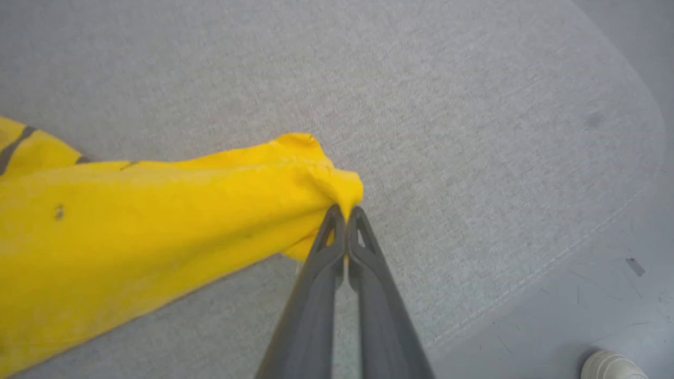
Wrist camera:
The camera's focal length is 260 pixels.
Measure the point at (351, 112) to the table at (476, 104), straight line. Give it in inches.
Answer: 3.2 in
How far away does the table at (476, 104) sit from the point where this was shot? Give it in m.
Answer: 0.168 m
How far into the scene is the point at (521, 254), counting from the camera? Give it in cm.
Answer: 15.3 cm
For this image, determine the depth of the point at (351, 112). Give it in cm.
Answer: 15.8 cm
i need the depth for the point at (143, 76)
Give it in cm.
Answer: 15.5 cm
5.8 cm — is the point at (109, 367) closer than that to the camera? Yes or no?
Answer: no
